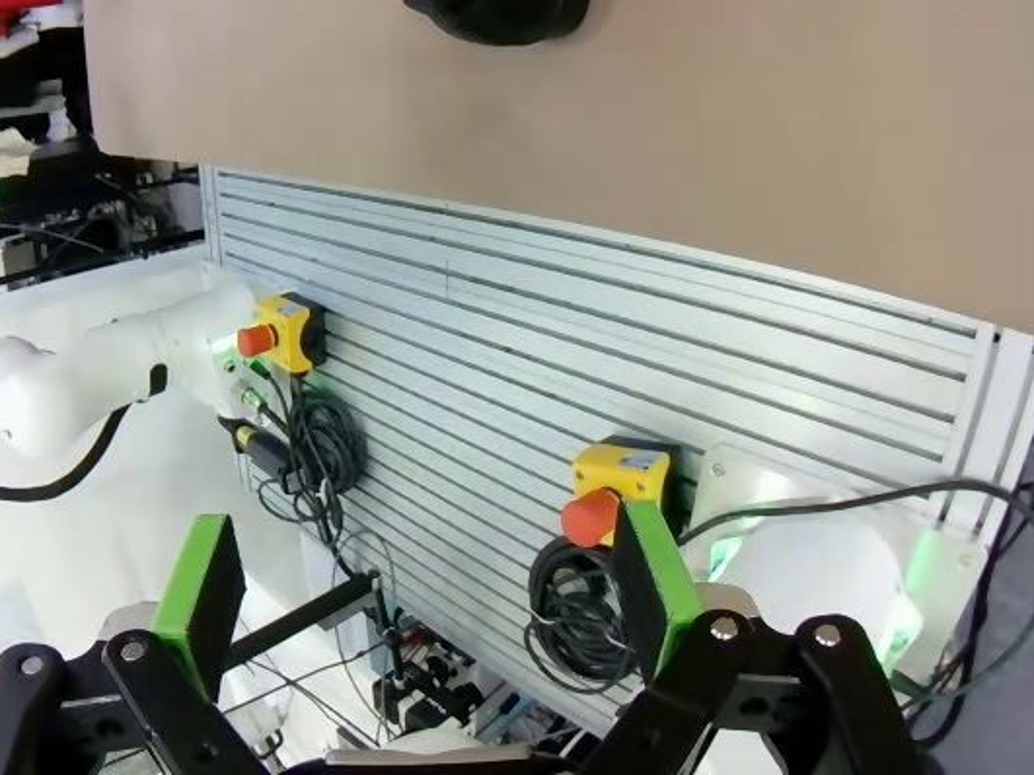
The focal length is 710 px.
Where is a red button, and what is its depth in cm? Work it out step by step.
Position in the image: (590, 516)
Endpoints: (590, 493), (590, 546)
Span in the image = 546 - 493 = 53 px
Physical span ~ 4.0 cm
Depth = focal length * physical span / span in the image = 710 * 4.0 / 53 = 53.6 cm
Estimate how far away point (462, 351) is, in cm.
70.8
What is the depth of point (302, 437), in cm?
93.9
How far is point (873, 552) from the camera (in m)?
0.408
